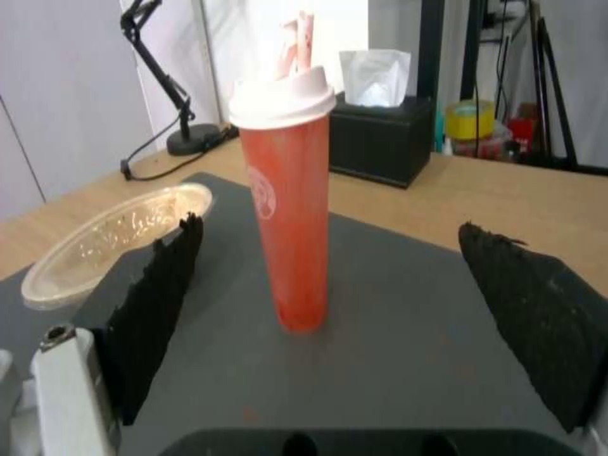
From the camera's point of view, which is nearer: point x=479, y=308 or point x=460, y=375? point x=460, y=375
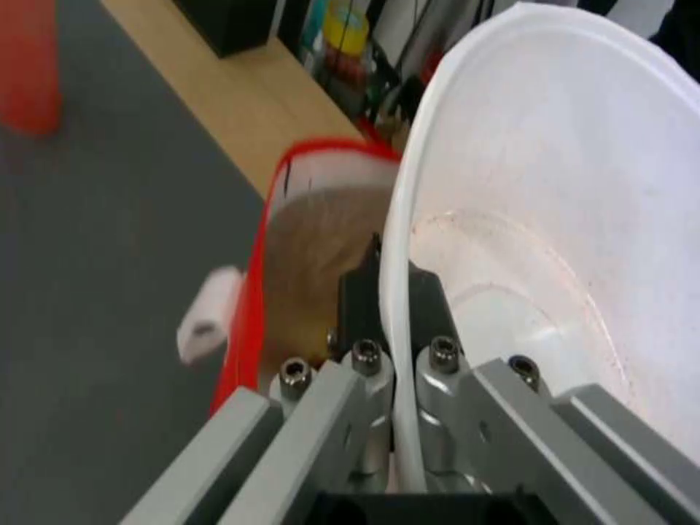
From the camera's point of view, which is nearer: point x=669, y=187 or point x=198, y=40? point x=669, y=187
